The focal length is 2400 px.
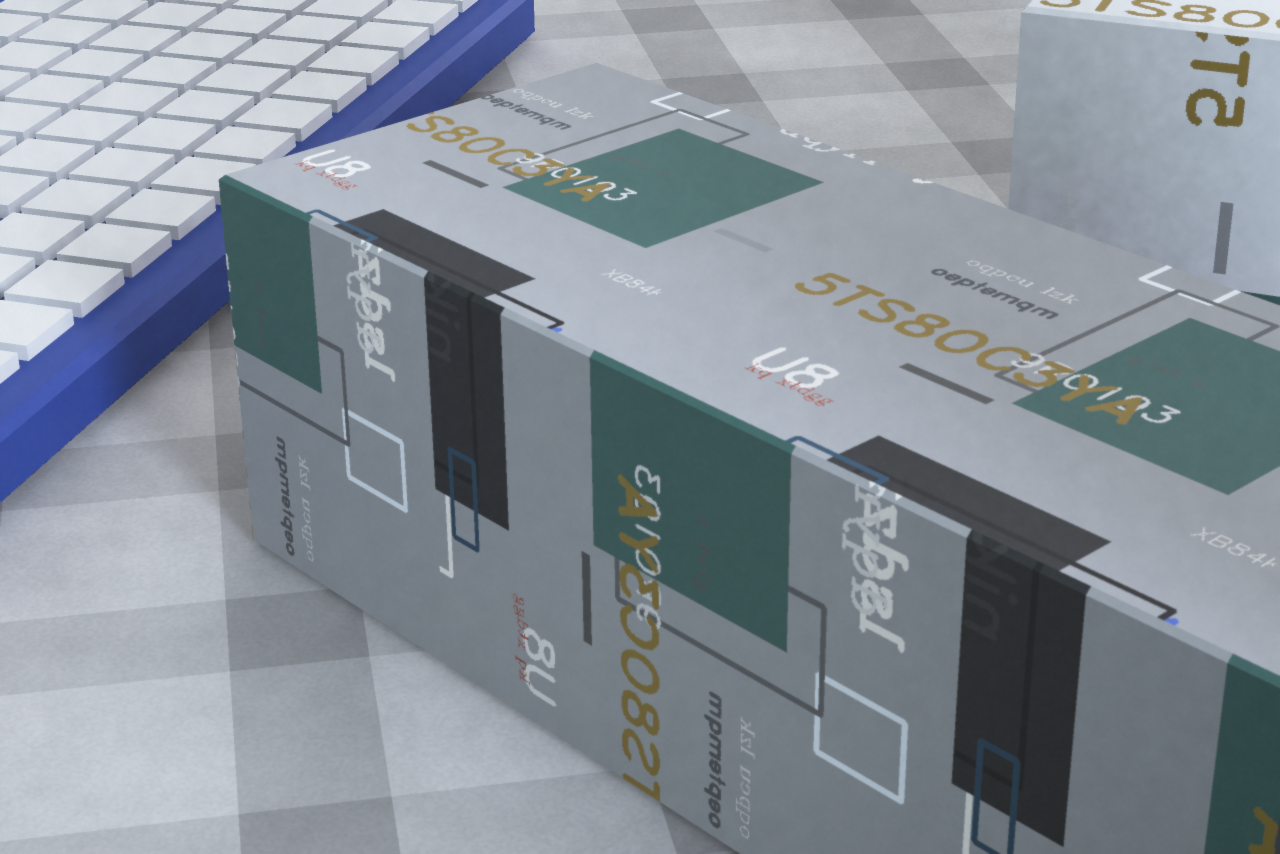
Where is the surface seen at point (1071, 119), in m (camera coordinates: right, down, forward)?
(0.067, -0.048, 0.375)

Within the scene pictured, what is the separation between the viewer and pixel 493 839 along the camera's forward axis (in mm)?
325

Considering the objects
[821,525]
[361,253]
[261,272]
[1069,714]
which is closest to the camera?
[1069,714]

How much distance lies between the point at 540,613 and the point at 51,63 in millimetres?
281

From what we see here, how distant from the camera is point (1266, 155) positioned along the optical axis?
36.5 centimetres

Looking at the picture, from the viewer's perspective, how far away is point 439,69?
56.8 cm

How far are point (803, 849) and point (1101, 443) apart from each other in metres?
0.07

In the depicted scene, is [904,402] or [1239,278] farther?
[1239,278]

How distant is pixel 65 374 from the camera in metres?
0.42

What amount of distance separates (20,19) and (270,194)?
0.853ft

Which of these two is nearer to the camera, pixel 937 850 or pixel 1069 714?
pixel 1069 714

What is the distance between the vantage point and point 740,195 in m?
0.36

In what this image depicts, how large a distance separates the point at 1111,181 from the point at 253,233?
0.437 ft

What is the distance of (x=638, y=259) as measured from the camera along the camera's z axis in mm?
336

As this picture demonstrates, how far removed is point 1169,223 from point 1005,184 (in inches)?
6.28

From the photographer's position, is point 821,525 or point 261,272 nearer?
point 821,525

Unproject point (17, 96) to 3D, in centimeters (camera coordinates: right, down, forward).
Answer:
(-14.0, -7.4, 54.1)

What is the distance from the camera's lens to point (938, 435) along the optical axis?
0.29 meters

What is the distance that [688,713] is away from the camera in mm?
319

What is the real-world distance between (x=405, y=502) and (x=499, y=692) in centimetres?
3.1

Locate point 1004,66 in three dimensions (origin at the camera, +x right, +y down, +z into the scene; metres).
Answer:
(0.092, -0.091, 0.605)

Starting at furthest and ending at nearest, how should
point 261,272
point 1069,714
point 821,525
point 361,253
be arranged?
point 261,272
point 361,253
point 821,525
point 1069,714

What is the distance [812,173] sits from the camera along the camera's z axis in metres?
0.36
